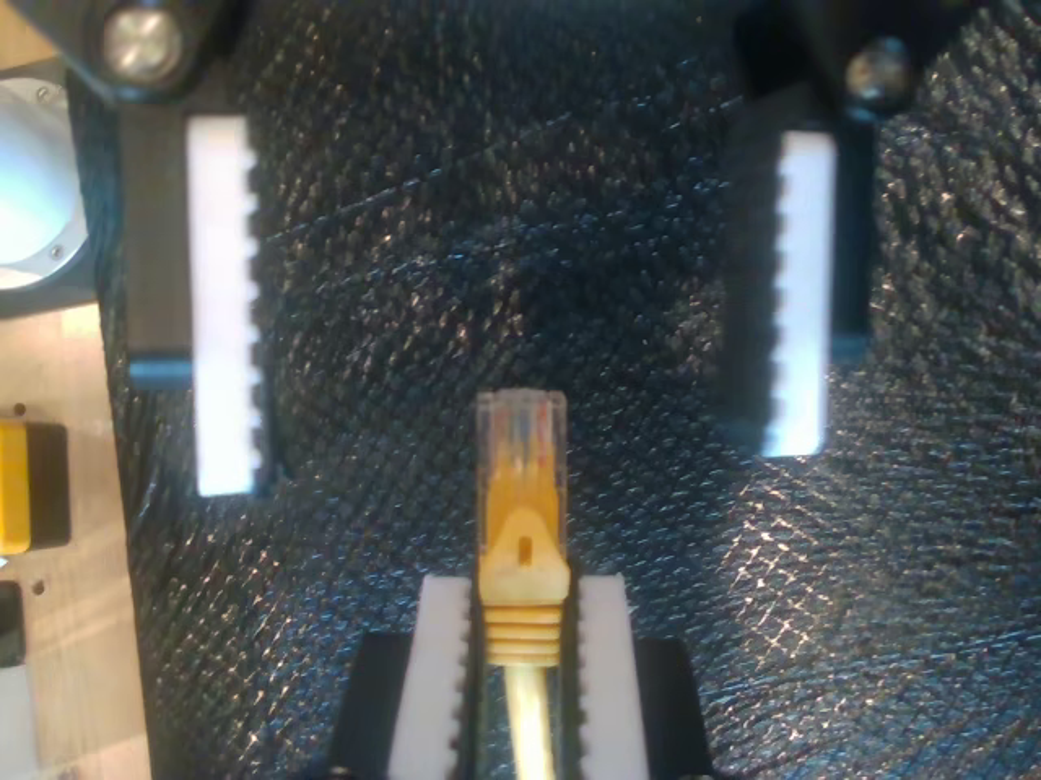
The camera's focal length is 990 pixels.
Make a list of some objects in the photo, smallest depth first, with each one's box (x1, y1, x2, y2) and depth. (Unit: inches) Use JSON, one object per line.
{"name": "yellow plastic block", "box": [0, 421, 31, 556], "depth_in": 20.7}
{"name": "black plastic part", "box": [26, 422, 72, 549], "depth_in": 22.0}
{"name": "white round metal device", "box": [0, 78, 88, 291], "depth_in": 22.0}
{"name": "black plastic part", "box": [0, 582, 26, 670], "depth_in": 22.5}

